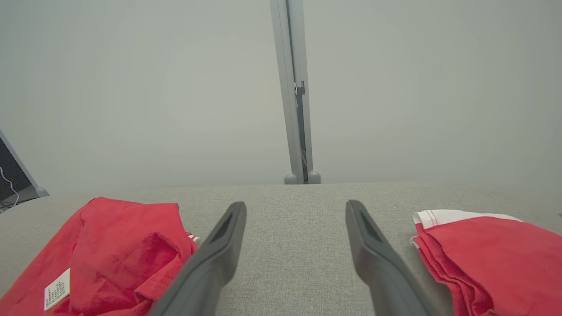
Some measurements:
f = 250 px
Guess how far point (530, 210) is from the lens.
I'd say 32.6 centimeters.

What's the distance from my viewpoint to point (273, 111)?
Roughly 69.9 centimeters from the viewpoint.

Along the viewing direction, how far away is point (263, 57)?
It's about 64.6 centimeters away.

Estimate how far from the lens point (72, 73) is.
74.0 centimeters from the camera.

Depth comparison between point (515, 96) and point (298, 252): which is farther?
Point (515, 96) sits farther back.

